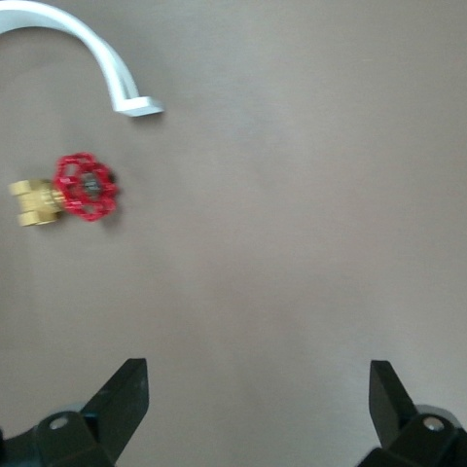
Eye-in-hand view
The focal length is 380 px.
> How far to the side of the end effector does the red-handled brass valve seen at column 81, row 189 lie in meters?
That's 0.134 m to the left.
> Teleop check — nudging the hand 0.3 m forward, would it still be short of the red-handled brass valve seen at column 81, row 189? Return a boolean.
false
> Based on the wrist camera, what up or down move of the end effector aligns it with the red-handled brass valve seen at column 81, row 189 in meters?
0.087 m up relative to the gripper axis.
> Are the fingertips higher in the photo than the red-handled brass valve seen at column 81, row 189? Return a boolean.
False.
